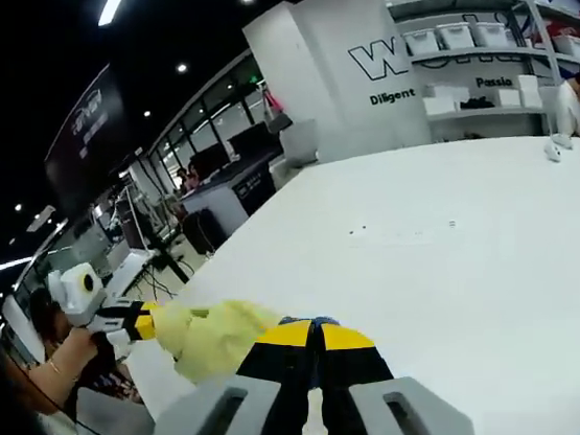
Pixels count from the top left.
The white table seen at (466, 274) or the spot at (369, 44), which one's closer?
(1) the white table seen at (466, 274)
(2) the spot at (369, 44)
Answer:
1
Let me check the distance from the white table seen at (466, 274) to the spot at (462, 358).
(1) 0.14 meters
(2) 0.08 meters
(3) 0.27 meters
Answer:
1
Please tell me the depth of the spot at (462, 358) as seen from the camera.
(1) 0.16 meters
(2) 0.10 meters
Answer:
1
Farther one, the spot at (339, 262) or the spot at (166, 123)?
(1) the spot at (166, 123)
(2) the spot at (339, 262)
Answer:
1
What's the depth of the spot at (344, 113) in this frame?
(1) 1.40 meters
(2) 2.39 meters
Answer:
2
